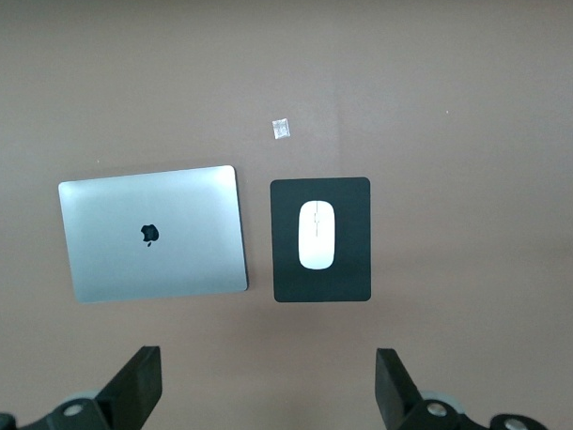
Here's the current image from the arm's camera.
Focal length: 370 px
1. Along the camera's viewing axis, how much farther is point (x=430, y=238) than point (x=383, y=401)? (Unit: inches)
18.0 inches
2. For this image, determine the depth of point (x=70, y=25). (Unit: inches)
23.8 inches
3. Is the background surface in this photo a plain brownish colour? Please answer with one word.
Yes
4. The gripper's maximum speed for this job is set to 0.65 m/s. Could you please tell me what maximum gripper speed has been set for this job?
The maximum gripper speed is set to 0.65 m/s.
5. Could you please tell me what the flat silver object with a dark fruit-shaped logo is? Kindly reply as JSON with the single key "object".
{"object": "laptop"}
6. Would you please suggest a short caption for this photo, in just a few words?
Tidy desk items from above
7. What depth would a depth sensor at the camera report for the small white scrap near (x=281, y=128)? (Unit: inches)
23.4 inches
